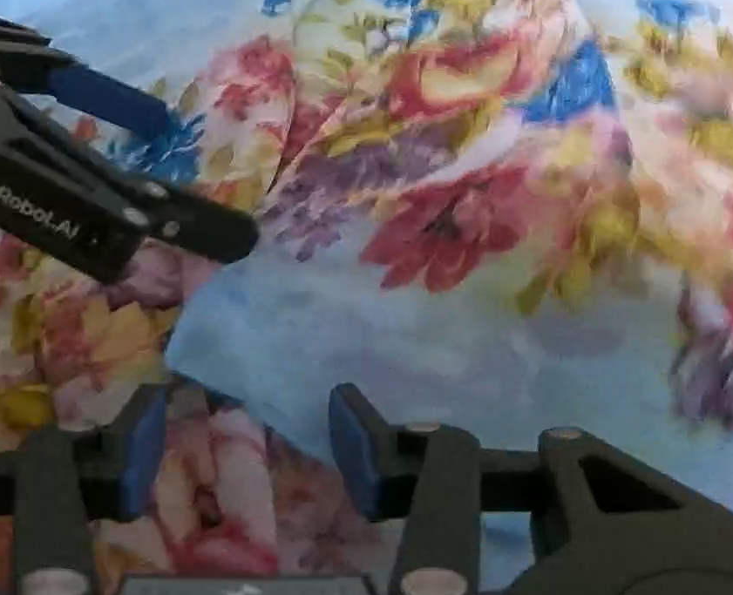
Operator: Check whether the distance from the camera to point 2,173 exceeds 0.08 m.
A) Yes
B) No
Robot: A
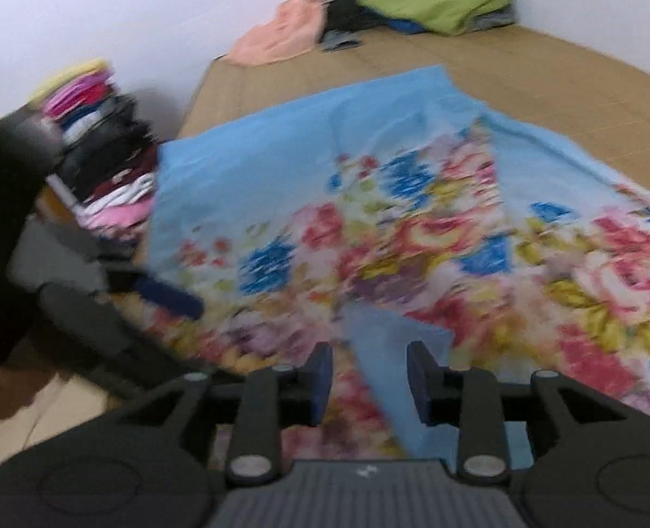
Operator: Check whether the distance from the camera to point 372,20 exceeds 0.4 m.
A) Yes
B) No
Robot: A
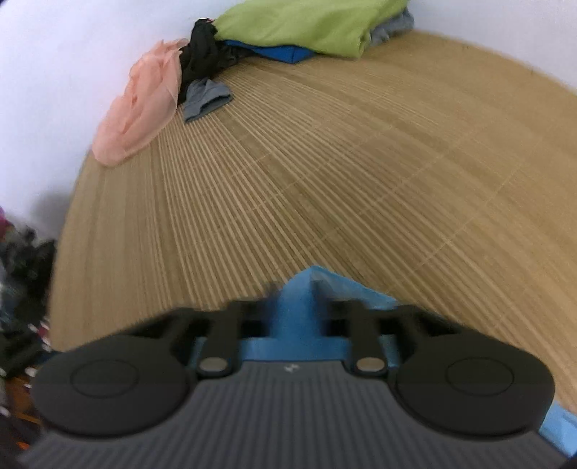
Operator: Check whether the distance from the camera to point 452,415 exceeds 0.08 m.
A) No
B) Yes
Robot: A
